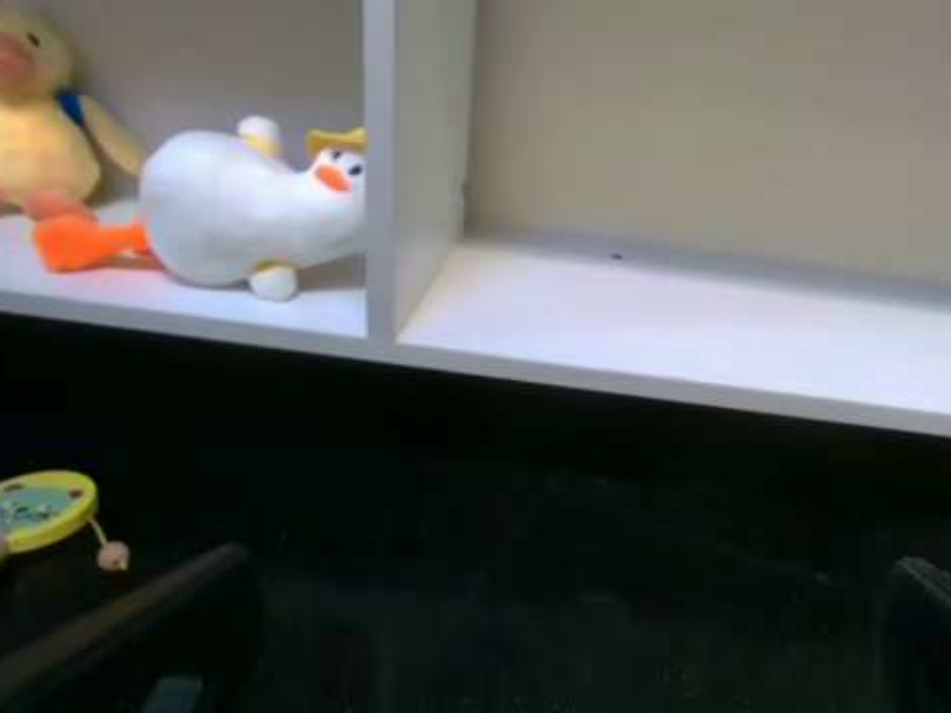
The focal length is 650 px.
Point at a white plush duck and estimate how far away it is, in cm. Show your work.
Position in the image: (246, 218)
Edge pixels: (193, 282), (211, 133)
Size in pixels = √((211 - 193)² + (282 - 133)²) = 150 px
Real size ≈ 7.4 cm
Depth = focal length · real size / size in pixels = 650 · 7.4 / 150 = 32.1 cm
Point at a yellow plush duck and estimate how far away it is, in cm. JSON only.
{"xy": [16, 117], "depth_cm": 36.4}
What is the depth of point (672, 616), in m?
0.296
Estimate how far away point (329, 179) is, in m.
0.317
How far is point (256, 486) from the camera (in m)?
0.336
